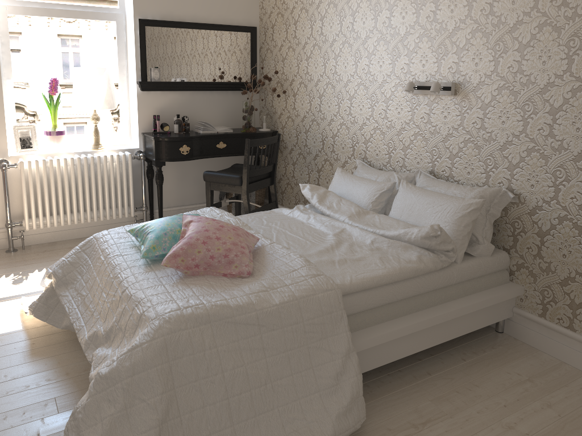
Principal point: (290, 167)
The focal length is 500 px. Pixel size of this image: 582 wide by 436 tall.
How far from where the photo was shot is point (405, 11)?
3003 millimetres

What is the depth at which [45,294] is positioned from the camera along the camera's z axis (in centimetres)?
246

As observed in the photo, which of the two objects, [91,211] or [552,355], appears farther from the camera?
[91,211]

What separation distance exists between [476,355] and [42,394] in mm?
1913

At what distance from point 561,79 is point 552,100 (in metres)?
0.10

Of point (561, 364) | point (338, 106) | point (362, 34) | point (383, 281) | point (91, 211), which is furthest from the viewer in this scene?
point (91, 211)

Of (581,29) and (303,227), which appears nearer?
(581,29)

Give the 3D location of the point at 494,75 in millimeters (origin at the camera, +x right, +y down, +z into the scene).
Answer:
(1022, -465, 2521)

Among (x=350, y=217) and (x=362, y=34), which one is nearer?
(x=350, y=217)

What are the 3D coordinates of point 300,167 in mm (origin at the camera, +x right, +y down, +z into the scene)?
(82, 2, 4151)

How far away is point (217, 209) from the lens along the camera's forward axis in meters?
2.81

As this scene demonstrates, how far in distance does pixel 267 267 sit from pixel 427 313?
738 mm

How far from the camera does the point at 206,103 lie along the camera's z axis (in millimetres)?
4411

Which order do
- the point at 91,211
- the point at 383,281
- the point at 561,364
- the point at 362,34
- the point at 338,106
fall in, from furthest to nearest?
1. the point at 91,211
2. the point at 338,106
3. the point at 362,34
4. the point at 561,364
5. the point at 383,281

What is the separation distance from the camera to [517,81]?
2415 mm

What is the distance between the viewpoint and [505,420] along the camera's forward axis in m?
1.92

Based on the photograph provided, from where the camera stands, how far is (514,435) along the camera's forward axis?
1.83 metres

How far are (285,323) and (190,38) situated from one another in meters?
3.08

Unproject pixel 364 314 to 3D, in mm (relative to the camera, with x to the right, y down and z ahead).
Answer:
(300, 599, 2047)

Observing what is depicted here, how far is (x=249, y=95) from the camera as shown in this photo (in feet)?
15.2

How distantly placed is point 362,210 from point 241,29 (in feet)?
7.86

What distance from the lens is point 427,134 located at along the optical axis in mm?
2932

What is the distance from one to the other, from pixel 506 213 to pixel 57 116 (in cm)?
326
